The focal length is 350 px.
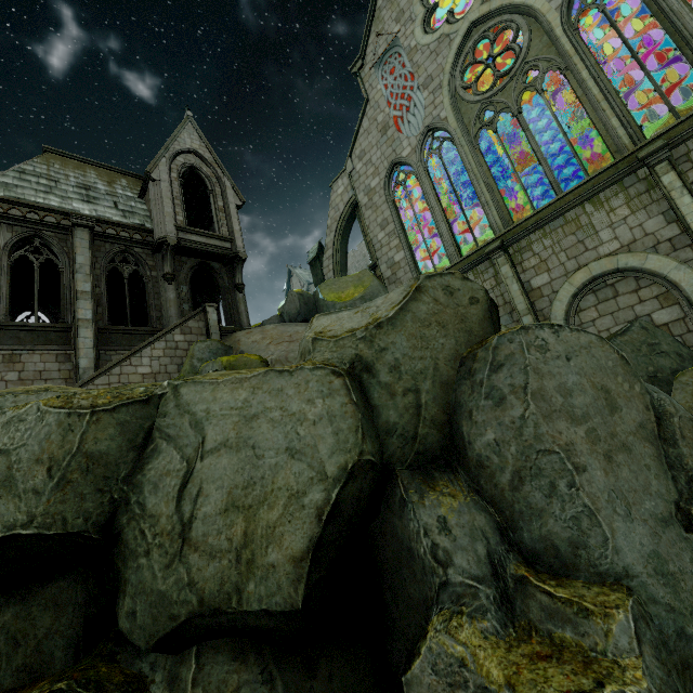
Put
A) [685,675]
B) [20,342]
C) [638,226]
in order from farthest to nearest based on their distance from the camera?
[20,342], [638,226], [685,675]

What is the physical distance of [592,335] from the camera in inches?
121

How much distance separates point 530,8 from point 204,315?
57.7 feet

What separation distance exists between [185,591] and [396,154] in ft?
63.9

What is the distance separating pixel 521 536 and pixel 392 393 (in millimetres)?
1475

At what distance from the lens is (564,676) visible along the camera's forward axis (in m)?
1.86

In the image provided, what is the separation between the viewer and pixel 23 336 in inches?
520

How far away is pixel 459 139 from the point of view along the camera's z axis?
49.4 feet

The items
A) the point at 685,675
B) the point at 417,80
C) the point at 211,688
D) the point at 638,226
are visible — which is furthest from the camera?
the point at 417,80

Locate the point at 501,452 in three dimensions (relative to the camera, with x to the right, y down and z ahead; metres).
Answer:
(1.24, 0.84, 2.76)

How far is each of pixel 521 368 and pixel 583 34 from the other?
2971cm

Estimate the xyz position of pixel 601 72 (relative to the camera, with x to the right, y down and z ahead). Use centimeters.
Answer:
(846, -911, 1150)

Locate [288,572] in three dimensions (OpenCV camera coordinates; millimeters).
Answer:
(-425, 1657, 2543)

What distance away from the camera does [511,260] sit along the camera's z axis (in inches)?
516

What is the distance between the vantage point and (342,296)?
1617cm

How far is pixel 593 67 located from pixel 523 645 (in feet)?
53.2

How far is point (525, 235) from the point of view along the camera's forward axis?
42.1ft

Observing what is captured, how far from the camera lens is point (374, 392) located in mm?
3238

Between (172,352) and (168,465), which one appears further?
(172,352)

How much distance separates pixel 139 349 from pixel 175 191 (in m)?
10.3

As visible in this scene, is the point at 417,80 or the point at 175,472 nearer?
the point at 175,472

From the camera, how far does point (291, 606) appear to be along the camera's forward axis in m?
2.48

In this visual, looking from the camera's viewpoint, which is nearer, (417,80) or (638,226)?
(638,226)
